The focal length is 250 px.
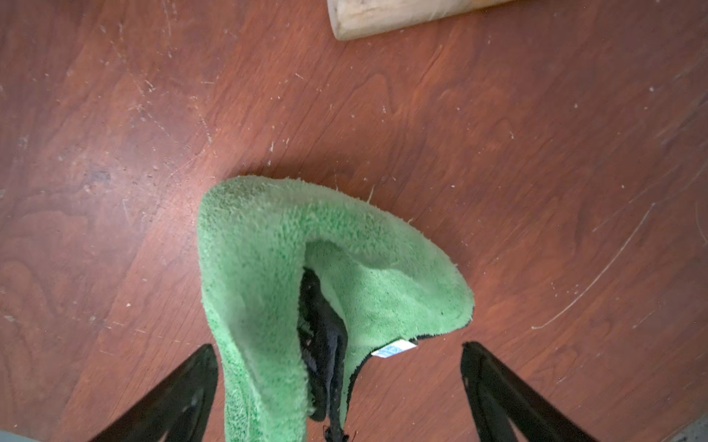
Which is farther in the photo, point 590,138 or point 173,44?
point 590,138

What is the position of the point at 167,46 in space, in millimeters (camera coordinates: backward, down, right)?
(-119, -76, -84)

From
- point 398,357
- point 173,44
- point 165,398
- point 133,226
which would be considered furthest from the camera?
point 398,357

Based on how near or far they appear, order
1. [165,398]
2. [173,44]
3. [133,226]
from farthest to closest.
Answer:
[133,226], [173,44], [165,398]

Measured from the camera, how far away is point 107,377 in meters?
0.175

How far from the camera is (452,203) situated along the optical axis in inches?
6.34

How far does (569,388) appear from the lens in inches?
9.31

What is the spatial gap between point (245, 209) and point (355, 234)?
0.045m

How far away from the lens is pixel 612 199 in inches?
6.88

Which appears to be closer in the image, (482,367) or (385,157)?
(482,367)

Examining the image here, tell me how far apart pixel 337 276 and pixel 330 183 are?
0.051m

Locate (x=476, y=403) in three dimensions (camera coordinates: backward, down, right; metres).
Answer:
(-0.083, 0.058, 0.045)

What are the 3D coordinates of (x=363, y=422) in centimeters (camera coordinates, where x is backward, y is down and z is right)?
(-21.8, 16.9, 1.9)

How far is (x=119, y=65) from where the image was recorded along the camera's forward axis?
0.120 metres

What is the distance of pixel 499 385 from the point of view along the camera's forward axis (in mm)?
71

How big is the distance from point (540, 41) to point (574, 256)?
5.67 inches

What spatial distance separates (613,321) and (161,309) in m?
0.359

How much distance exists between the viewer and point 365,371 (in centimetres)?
19.9

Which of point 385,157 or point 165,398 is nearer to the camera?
point 165,398

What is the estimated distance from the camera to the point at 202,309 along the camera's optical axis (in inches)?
6.52

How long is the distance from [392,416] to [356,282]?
0.149 meters

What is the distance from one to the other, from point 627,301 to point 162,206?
0.358m

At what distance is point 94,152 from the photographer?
130 mm
